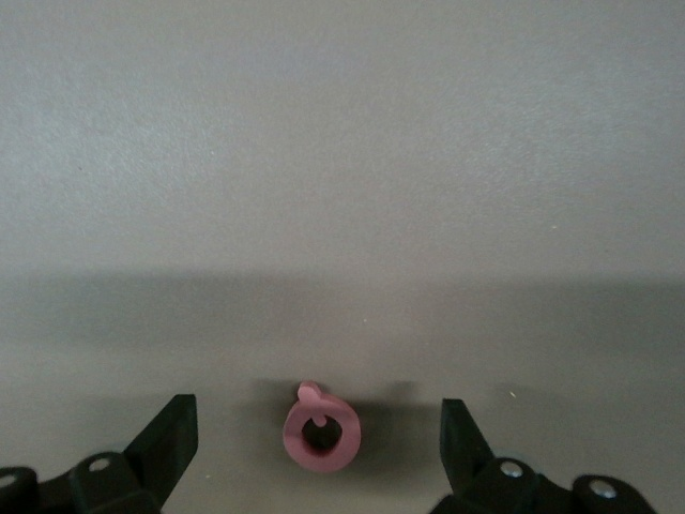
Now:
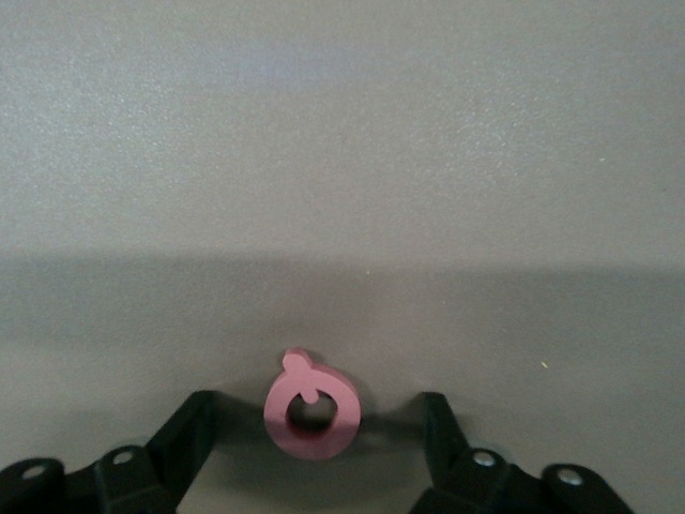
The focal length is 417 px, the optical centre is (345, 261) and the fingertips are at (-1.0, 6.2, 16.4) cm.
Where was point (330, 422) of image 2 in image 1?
[336, 441]
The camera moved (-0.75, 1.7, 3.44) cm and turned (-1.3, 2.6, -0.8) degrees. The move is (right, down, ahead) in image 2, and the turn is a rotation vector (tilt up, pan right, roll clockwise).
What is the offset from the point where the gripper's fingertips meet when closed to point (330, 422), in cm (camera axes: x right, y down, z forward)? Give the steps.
In image 1: (336, 441)
Lens distortion: small
Without the rotation = (336, 441) rotated by (1.3, -2.6, 0.8) degrees = (315, 430)
Shift in x = 315 - 330 = -15 px
Pixels from centre = 315 - 345 = -30 px
Depth = (focal length * move right - pixels from centre * move ahead) / shift = (417 * (-0.75) - (-30) * 3.44) / (-15) = (-312.75 - (-103.2)) / (-15) = -209.55 / (-15) = 14.0 cm
Right of the camera = (x - centre x) * depth / focal length = (330 - 345) * 14.0 / 417 = -0.5 cm
Down from the camera = (y - centre y) * depth / focal length = (422 - 261) * 14.0 / 417 = 5.4 cm
Offset = (right, down, depth) - fingertips = (-0.5, 5.4, 14.0) - (-1.0, 6.2, 16.4) = (0.5, -0.8, -2.4) cm
If I closed now, would that point be between the fingertips? yes
